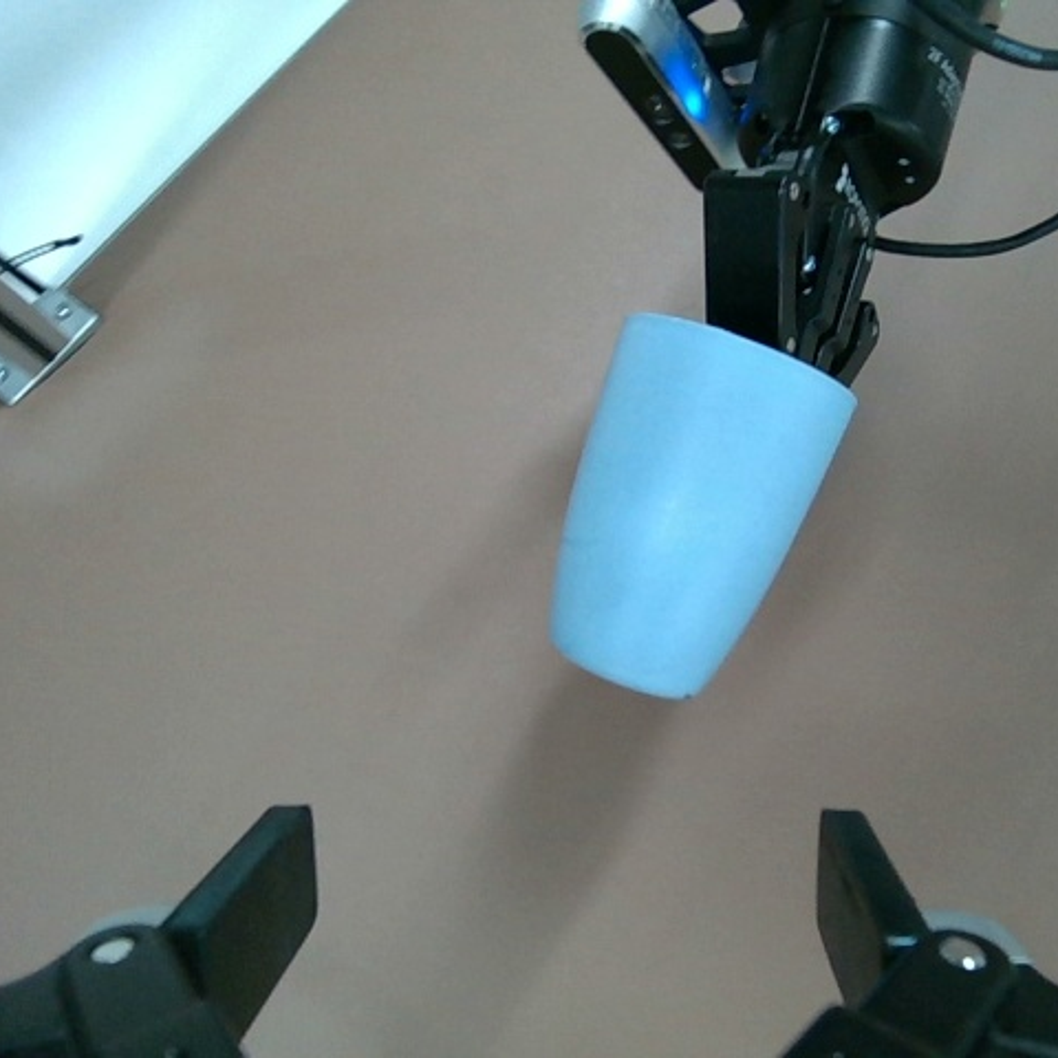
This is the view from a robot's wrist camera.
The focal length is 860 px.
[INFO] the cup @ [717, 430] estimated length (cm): 12.4
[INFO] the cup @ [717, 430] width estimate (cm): 7.9
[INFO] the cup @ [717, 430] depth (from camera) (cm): 28.3
